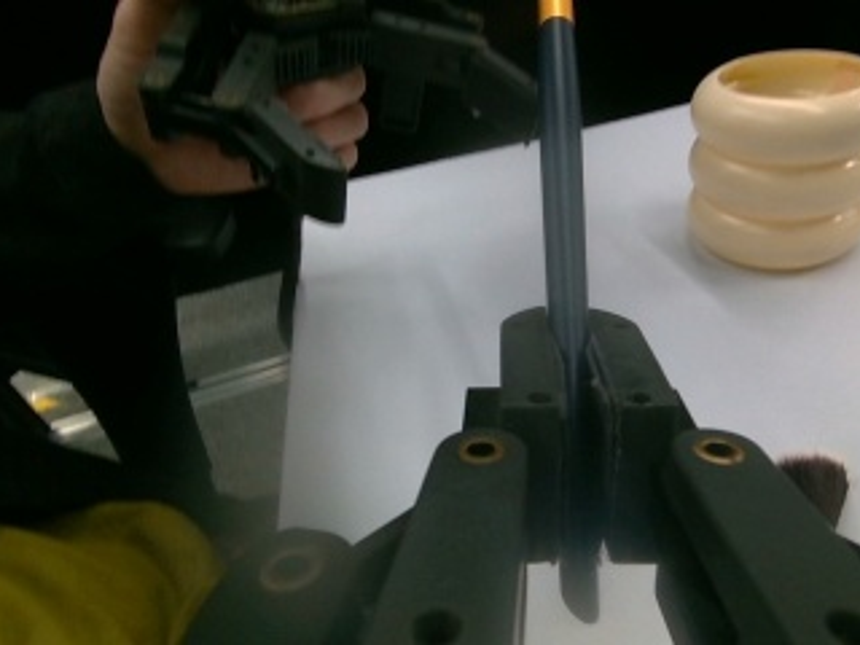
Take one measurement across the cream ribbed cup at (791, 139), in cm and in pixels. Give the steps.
True size: about 13.1 cm
Edge pixels: (786, 270), (796, 50)
Size in the image = sqrt((796 - 786)^2 + (270 - 50)^2) = 220 px
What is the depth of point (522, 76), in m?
0.24
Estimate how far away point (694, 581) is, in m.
0.07
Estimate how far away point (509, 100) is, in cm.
23.9
